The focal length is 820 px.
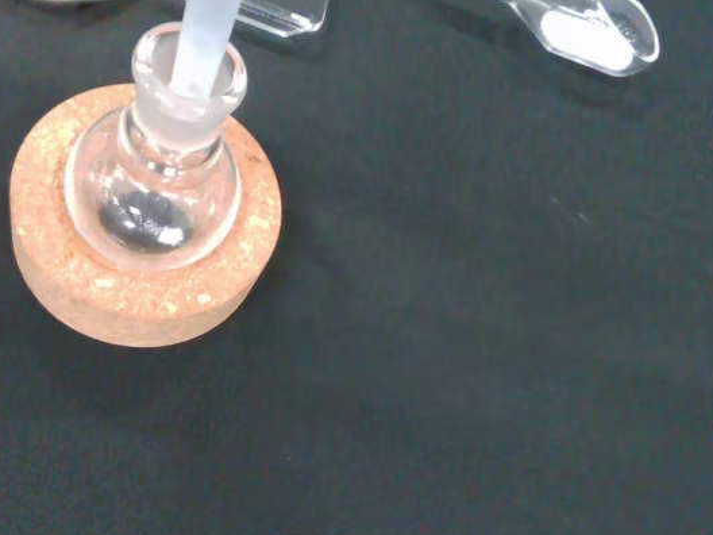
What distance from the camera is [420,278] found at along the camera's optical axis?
0.299 metres

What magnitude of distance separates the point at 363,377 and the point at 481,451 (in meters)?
0.047

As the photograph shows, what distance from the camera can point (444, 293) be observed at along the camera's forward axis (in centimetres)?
30.0

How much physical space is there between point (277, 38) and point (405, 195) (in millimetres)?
80

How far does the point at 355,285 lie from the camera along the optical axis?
28.9 centimetres

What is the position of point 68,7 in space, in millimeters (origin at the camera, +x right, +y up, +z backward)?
(-103, 93, -293)

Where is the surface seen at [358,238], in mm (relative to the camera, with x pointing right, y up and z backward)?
(1, 11, -297)

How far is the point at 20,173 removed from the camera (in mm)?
232

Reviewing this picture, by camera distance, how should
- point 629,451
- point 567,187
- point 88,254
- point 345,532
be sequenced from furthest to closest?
1. point 567,187
2. point 629,451
3. point 345,532
4. point 88,254

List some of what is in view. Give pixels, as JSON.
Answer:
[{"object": "cork ring", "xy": [145, 287]}]

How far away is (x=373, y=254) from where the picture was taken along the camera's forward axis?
0.296m

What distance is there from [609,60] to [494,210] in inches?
4.17

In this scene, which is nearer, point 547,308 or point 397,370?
point 397,370

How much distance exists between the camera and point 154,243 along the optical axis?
0.763 feet

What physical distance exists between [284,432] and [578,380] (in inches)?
4.47

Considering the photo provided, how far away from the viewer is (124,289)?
0.230 meters

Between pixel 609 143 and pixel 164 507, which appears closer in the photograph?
pixel 164 507

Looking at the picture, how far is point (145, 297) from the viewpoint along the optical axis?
23.1 centimetres
